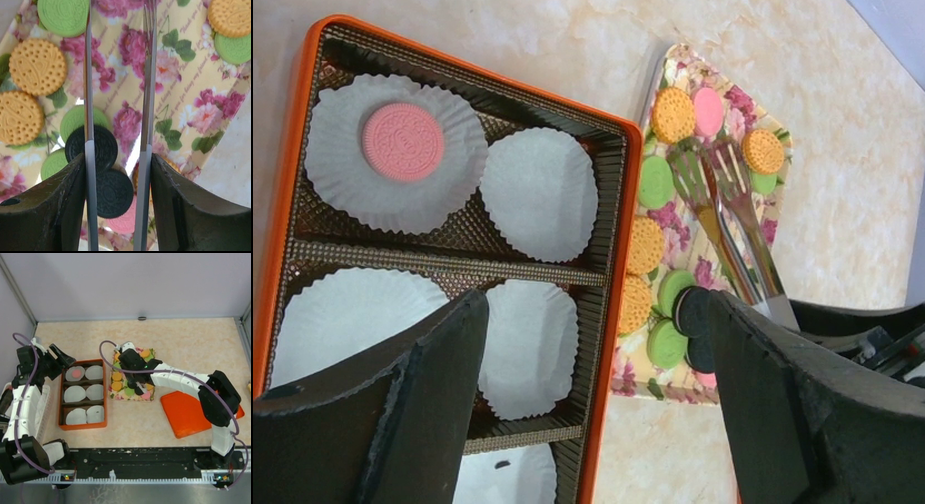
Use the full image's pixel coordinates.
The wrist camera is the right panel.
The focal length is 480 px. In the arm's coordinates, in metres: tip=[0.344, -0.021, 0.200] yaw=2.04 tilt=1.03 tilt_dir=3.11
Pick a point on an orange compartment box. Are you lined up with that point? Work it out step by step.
Orange compartment box: at (294, 138)
Where the gripper would land if lowered straight down: (434, 267)
Offset right in the picture ≈ -0.066 m
Offset up in the picture ≈ 0.062 m
Picture right, in the arm's axes = (cos(yaw), sin(yaw)) = (cos(2.04), sin(2.04)) = (-0.452, 0.892)
Picture up, in the arm's axes = (-sin(yaw), cos(yaw)) = (-0.892, -0.452)
Move = offset right · picture right + offset up · picture up = -0.066 · (-0.452, 0.892) + 0.062 · (-0.892, -0.452) = (-0.025, -0.087) m
Goal = tip + move = (0.344, -0.021) + (-0.025, -0.087) = (0.319, -0.108) m
Length of the move = √((-0.025)² + (-0.087)²) = 0.091 m
Lined up (within 0.02 m)? 0.091 ≥ 0.02, so no
